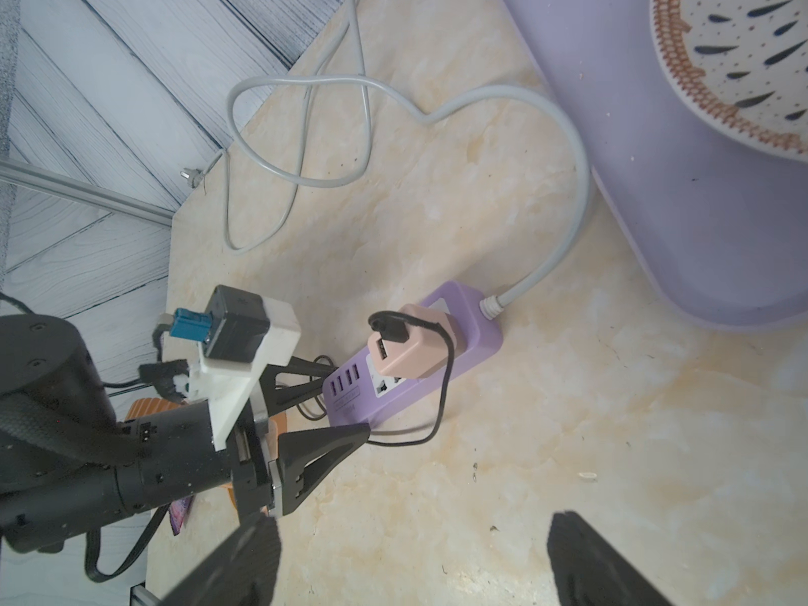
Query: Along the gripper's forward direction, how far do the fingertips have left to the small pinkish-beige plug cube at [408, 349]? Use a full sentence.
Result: The along-axis distance from the fingertips to the small pinkish-beige plug cube at [408, 349] works out to 9.8cm.
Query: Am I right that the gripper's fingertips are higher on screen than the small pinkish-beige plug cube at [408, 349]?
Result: No.
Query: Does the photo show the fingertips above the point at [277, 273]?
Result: No.
